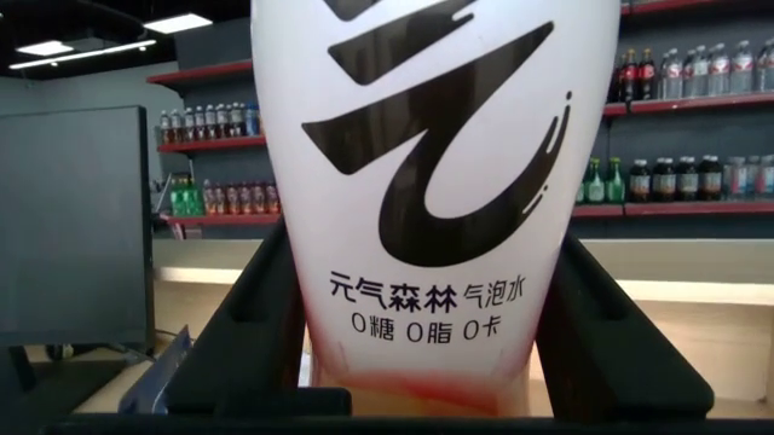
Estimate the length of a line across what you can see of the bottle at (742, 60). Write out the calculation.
Real span ≈ 19.7 cm
Edge pixels: (742, 40), (742, 92)
Span in pixels = 92 - 40 = 52 px
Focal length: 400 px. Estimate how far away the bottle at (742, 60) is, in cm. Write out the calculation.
Distance from the camera = focal length * real span / span in pixels = 400 * 19.7 / 52 = 151.5 cm
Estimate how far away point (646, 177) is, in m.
1.72
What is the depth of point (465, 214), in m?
0.06
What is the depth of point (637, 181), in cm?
172.3
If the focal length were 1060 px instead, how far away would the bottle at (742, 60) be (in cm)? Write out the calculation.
Distance from the camera = focal length * real span / span in pixels = 1060 * 19.7 / 52 = 401.6 cm
